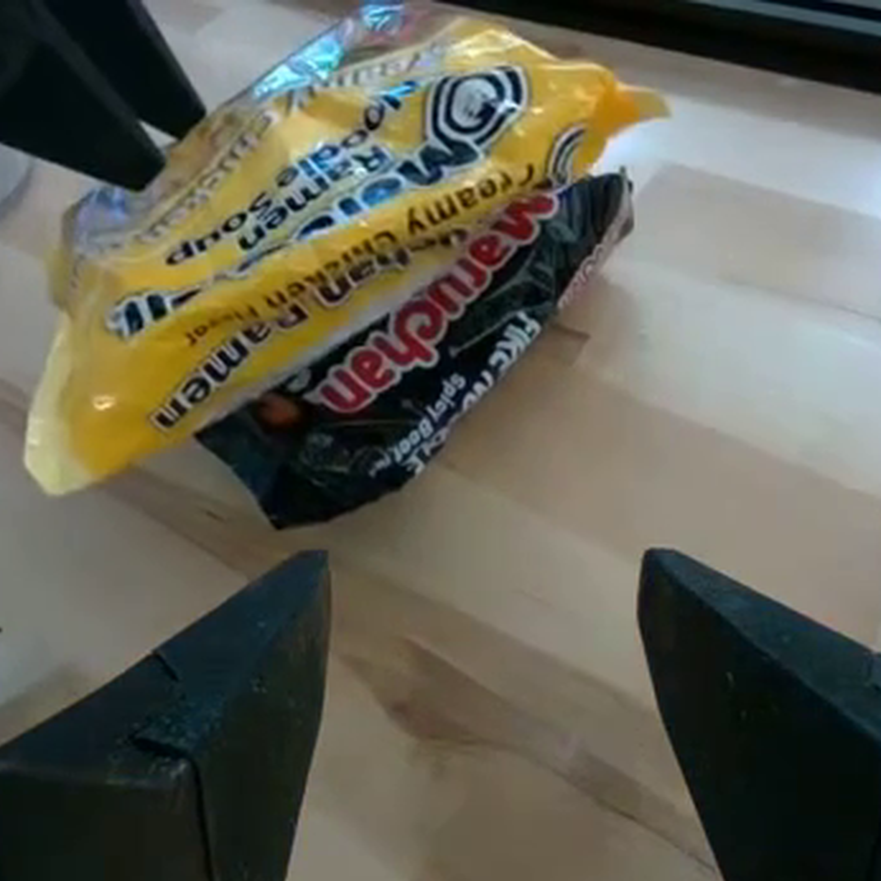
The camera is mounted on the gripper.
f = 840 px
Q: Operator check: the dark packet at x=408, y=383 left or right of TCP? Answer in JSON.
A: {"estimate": "left"}
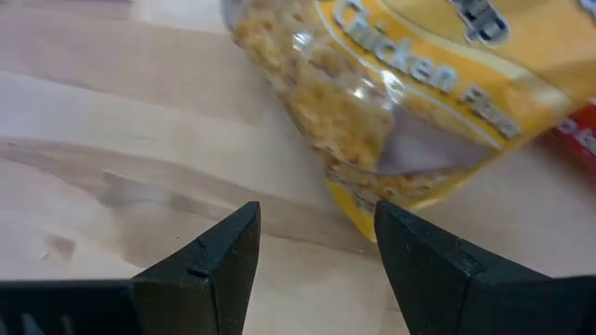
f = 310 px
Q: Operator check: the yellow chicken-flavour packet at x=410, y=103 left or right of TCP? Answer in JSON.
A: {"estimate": "right"}
